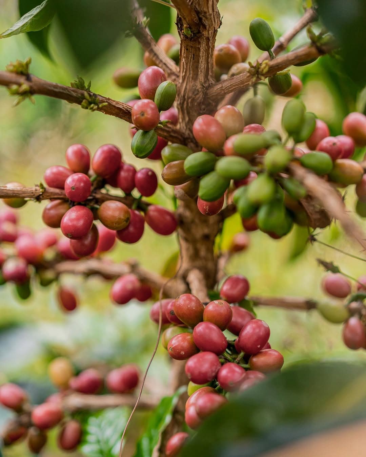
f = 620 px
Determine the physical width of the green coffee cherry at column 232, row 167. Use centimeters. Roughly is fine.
1
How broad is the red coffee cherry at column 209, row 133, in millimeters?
12
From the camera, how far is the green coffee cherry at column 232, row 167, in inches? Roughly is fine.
10
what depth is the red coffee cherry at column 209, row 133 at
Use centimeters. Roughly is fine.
27
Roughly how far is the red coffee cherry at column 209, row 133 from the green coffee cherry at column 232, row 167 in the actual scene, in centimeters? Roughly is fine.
3
